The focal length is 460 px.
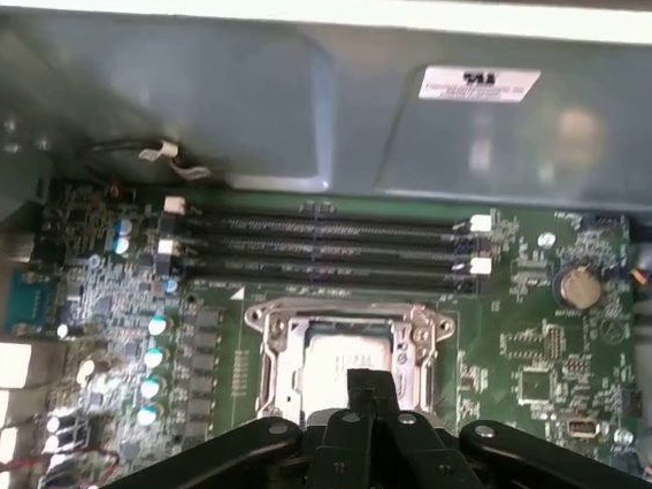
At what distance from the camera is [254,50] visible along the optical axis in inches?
4.75

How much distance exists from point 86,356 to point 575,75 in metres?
0.23

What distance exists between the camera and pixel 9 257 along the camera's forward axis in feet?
0.66

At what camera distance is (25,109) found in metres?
0.16

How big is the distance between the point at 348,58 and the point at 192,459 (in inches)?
3.95

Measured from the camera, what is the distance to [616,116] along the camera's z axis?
0.14m

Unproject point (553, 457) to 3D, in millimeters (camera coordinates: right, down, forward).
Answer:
(48, 45, 94)

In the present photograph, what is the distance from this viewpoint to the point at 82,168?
0.21m

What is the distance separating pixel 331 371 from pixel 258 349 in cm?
3.7

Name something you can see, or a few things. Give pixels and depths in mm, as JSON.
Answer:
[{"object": "silver cpu cover", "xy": [275, 352], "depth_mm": 215}]

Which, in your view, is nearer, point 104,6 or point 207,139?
point 104,6

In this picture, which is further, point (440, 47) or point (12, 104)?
point (12, 104)

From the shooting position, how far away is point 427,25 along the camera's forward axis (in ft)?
0.28

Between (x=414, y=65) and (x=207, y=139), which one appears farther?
(x=207, y=139)

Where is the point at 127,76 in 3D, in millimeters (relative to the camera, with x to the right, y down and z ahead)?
(-60, -51, 138)

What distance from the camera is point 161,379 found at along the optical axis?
215 mm

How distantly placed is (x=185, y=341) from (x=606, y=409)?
0.680ft

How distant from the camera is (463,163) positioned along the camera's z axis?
0.18m
